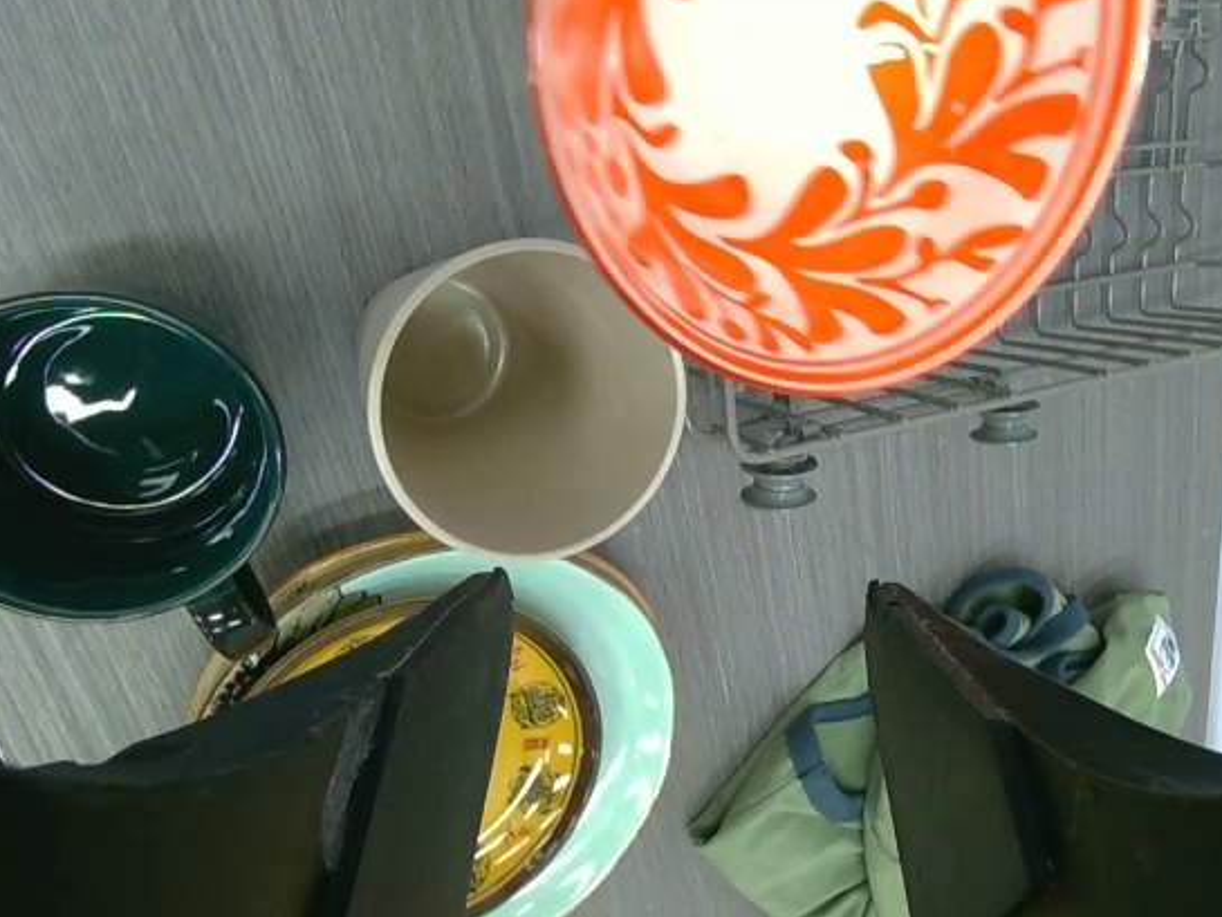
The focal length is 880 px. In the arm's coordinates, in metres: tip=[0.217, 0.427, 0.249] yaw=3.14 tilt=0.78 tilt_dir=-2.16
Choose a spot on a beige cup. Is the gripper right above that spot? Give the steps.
Beige cup: pixel (523, 397)
Spot straight below the gripper: (413, 407)
Gap right in the image ≈ 0.037 m
Gap up in the image ≈ 0.004 m
Image right, in the arm's axes = (cos(yaw), sin(yaw)) = (cos(3.14), sin(3.14)) = (-1.000, 0.002)
Image up, in the arm's axes = (-sin(yaw), cos(yaw)) = (-0.002, -1.000)
Move = gap right * image right + gap up * image up = 0.037 * (-1.000, 0.002) + 0.004 * (-0.002, -1.000) = (-0.037, -0.004) m
Goal = tip + move = (0.217, 0.427) + (-0.037, -0.004) = (0.180, 0.423) m
Distance to move = sqrt((-0.037)^2 + (-0.004)^2) = 0.037 m
Lined up (within 0.02 m)? 0.037 >= 0.02, so no
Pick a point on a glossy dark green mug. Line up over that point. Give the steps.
Glossy dark green mug: pixel (133, 456)
Spot straight below the gripper: (413, 407)
Gap right in the image ≈ -0.095 m
Gap up in the image ≈ -0.008 m
Image right, in the arm's axes = (cos(yaw), sin(yaw)) = (cos(3.14), sin(3.14)) = (-1.000, 0.002)
Image up, in the arm's axes = (-sin(yaw), cos(yaw)) = (-0.002, -1.000)
Move = gap right * image right + gap up * image up = -0.095 * (-1.000, 0.002) + (-0.008) * (-0.002, -1.000) = (0.095, 0.008) m
Goal = tip + move = (0.217, 0.427) + (0.095, 0.008) = (0.312, 0.435) m
Distance to move = sqrt(0.095^2 + 0.008^2) = 0.095 m
Lined up before moving (within 0.02 m)? 0.095 >= 0.02, so no
